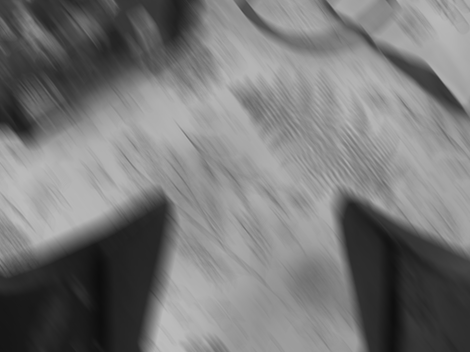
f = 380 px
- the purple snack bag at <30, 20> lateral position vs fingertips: Left by 0.131 meters
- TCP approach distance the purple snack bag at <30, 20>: 0.119 meters
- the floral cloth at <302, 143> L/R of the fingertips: Right
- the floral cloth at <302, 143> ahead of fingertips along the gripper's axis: 0.129 meters
